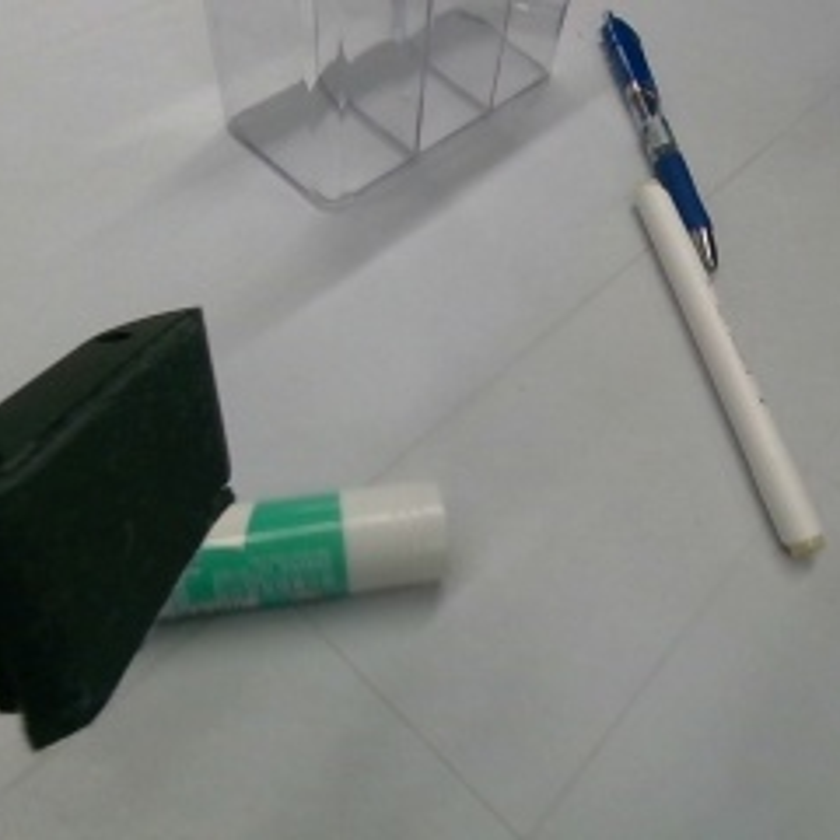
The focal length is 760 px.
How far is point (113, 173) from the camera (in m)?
0.255
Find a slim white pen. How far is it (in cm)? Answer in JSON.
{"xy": [778, 481], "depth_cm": 22.8}
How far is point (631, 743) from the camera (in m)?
0.188
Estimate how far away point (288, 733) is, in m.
0.176
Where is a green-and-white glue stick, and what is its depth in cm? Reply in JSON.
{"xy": [299, 551], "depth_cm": 17.7}
